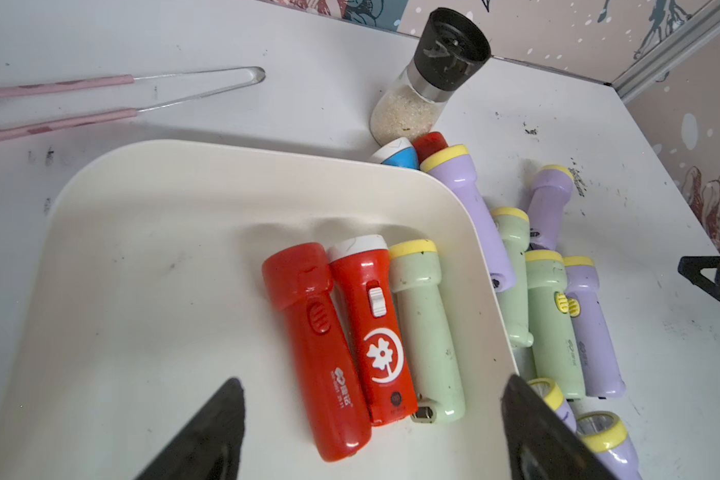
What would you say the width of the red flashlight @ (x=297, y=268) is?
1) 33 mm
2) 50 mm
1
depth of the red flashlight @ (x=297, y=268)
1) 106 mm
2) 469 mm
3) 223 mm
3
